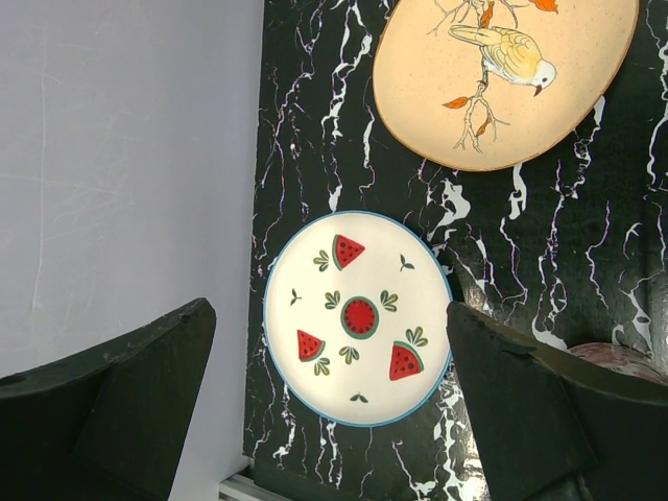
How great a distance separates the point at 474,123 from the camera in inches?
13.75

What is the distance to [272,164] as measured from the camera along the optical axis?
1.549 feet

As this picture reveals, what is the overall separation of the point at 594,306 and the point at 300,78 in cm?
36.9

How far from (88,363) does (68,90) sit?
33.4cm

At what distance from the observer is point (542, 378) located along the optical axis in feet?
0.270

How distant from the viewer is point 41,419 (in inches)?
2.43

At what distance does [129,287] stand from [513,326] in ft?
1.135

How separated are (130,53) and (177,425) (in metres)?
0.376

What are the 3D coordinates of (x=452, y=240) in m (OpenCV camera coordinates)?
(0.105, -0.012, 0.366)

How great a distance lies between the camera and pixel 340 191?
425 millimetres

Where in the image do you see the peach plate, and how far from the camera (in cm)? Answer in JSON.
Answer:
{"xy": [501, 73], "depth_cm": 34.2}

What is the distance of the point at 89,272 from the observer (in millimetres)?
349

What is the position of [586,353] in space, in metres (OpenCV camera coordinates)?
(0.167, 0.066, 0.269)

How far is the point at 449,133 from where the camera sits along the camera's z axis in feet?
1.171

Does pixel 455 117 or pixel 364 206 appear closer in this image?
pixel 455 117

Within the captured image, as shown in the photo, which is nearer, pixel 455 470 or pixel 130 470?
pixel 130 470

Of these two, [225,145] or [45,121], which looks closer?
[45,121]

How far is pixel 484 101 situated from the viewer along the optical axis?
1.139ft
